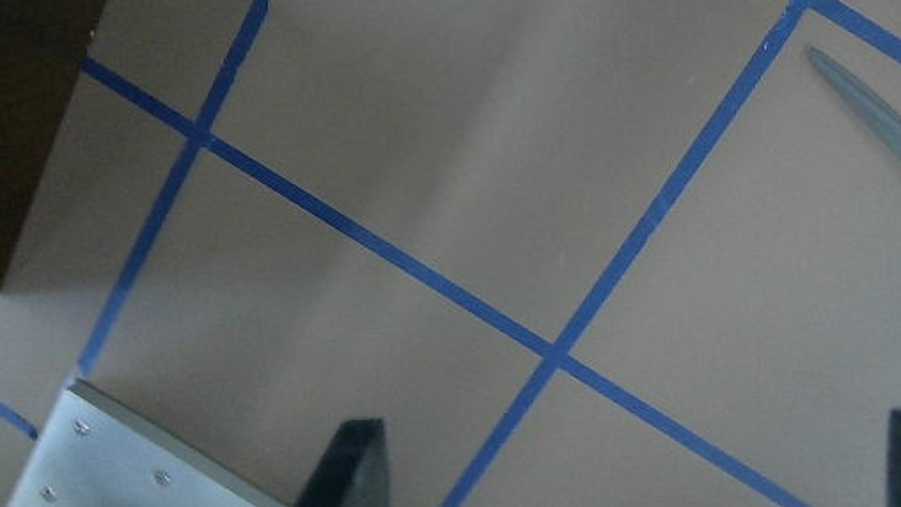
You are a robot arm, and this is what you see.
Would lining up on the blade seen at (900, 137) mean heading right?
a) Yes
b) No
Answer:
a
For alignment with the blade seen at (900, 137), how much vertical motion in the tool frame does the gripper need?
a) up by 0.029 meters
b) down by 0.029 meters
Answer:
a
